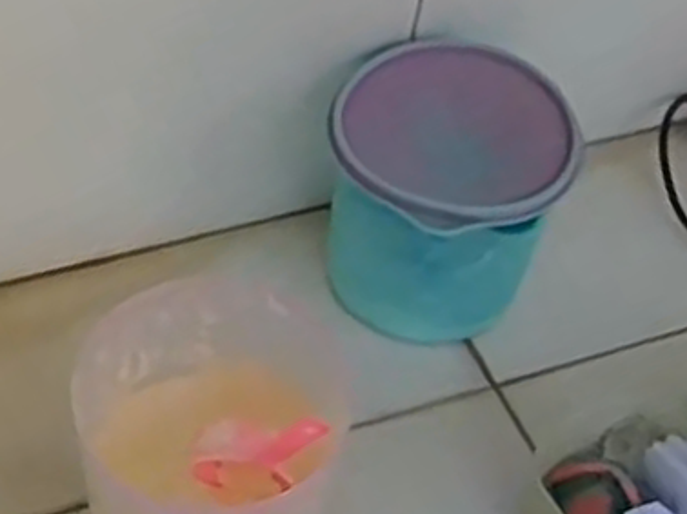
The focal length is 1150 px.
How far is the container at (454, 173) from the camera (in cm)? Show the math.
Edges: (447, 39), (447, 343)
True span: about 21.9 cm
Span in the image = 343 - 39 = 304 px
Distance = focal length * true span / span in the image = 1150 * 21.9 / 304 = 82.8 cm
